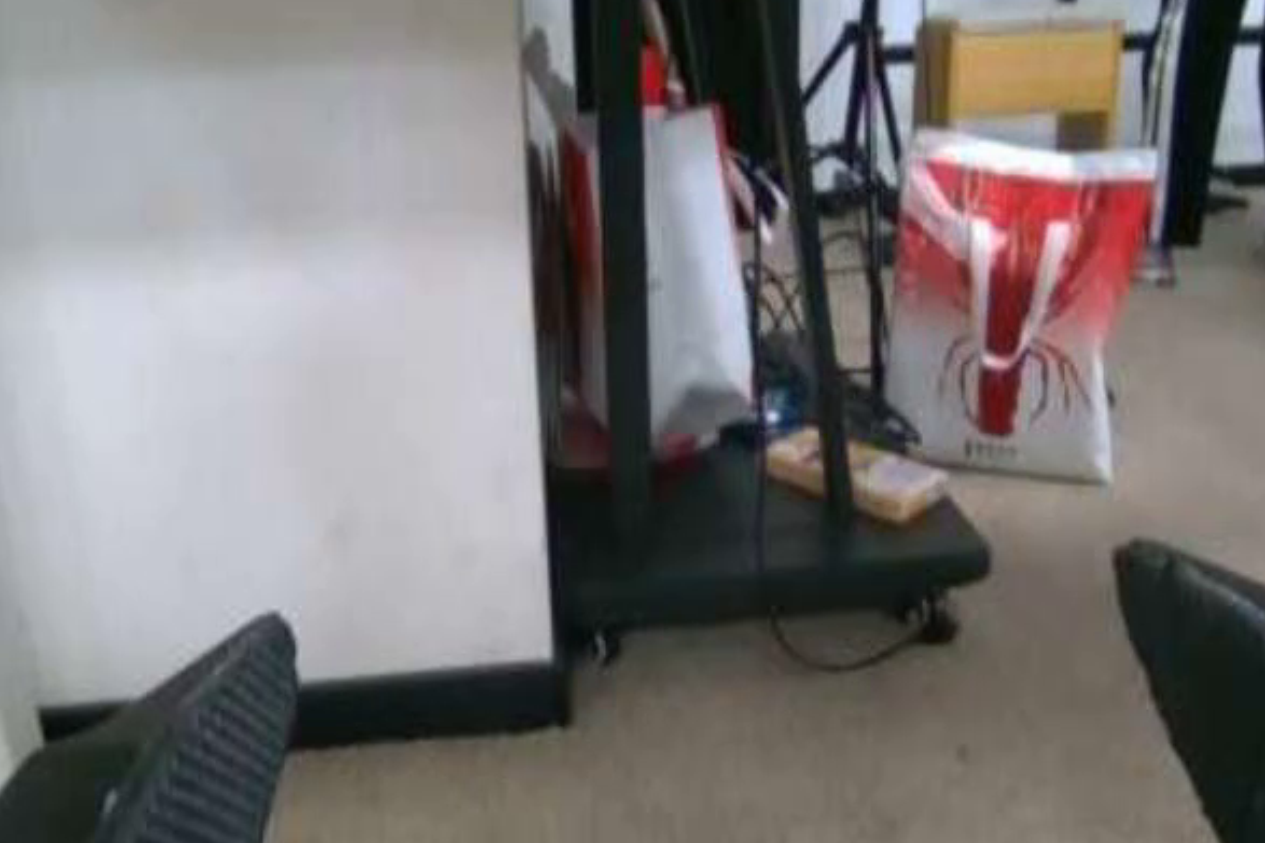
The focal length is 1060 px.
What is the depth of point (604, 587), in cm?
100.0
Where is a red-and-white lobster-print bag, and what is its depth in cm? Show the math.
Pixel: (1018, 236)
Edge pixels: (897, 291), (1112, 315)
Span in pixels = √((1112 − 897)² + (315 − 291)²) = 216 px
True span ≈ 25.5 cm
Distance from the camera = focal length × true span ÷ span in pixels = 1060 × 25.5 ÷ 216 = 125.1 cm
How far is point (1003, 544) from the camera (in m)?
1.220
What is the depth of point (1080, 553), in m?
1.202
